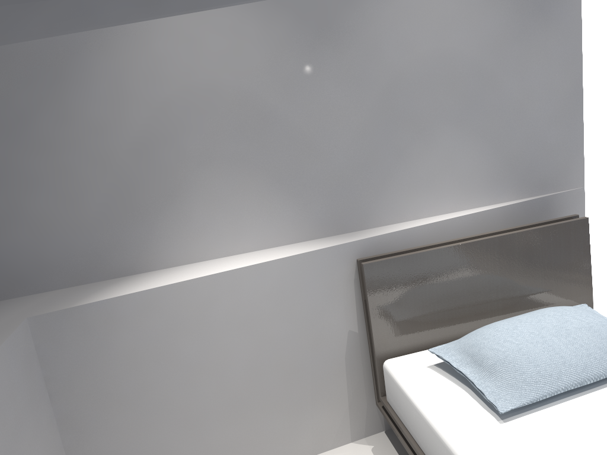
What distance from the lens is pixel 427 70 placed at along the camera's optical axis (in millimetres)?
2207

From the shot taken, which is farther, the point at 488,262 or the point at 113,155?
the point at 488,262

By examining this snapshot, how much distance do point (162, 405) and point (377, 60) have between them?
161 centimetres

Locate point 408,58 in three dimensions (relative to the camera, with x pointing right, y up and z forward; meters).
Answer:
(0.44, 0.70, 2.18)

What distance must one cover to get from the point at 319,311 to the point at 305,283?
0.46 ft

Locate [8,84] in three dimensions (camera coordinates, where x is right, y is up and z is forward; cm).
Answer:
(-106, 51, 189)

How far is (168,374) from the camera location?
78.4 inches

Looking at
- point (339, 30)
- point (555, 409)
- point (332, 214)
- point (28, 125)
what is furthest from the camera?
point (332, 214)

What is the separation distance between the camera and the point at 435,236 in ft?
7.43

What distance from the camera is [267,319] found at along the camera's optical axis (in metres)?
2.08

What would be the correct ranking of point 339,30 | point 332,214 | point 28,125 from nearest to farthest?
1. point 28,125
2. point 339,30
3. point 332,214

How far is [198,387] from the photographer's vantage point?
6.69 ft

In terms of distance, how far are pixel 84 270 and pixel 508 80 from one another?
1.95 meters

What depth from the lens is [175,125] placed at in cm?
204

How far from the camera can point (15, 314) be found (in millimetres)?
1846

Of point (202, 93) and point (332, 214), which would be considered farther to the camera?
point (332, 214)

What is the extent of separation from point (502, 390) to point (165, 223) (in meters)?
1.38

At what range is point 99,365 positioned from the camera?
190 centimetres

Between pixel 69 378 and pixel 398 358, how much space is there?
4.08ft

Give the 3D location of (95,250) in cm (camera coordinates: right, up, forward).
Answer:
(-82, -9, 207)

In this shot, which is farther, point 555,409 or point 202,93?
point 202,93

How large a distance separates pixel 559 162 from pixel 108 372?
7.00 ft

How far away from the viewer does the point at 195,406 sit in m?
2.05
